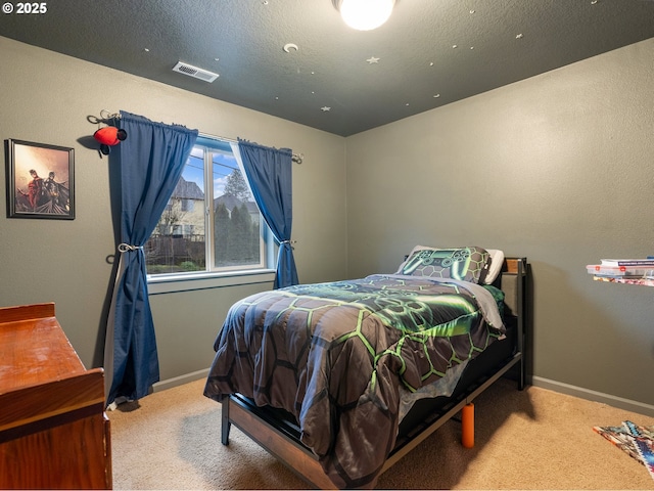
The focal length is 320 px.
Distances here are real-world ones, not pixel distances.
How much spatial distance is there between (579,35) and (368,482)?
2.65m

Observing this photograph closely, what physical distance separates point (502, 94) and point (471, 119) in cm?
28

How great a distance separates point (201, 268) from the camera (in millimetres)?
2824

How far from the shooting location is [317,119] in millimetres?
3232

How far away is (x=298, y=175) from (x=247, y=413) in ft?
7.73

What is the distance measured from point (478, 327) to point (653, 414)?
135 centimetres

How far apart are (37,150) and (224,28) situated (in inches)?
54.4

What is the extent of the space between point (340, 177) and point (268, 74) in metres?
1.60

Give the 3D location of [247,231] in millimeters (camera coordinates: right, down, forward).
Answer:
(-770, -134, 3115)

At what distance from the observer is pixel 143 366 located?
2.25 meters

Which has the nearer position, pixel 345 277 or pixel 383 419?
pixel 383 419

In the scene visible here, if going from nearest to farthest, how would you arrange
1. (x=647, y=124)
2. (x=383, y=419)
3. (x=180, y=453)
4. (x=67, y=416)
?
(x=67, y=416)
(x=383, y=419)
(x=180, y=453)
(x=647, y=124)

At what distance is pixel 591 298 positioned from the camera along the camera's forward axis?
224 centimetres

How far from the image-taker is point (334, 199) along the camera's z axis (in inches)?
145

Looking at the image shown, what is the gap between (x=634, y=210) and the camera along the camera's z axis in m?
2.07

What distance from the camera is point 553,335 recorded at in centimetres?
240

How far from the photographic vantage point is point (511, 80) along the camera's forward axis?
8.16 ft

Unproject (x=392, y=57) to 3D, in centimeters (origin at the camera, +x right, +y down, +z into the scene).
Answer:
(44, -126, 215)

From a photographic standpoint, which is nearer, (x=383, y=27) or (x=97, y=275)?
(x=383, y=27)

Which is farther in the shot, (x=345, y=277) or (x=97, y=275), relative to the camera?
(x=345, y=277)

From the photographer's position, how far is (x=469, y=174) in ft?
9.14

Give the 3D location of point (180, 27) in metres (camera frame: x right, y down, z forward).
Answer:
(-0.83, -1.24, 1.82)

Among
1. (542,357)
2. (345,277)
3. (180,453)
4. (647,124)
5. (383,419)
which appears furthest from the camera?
(345,277)
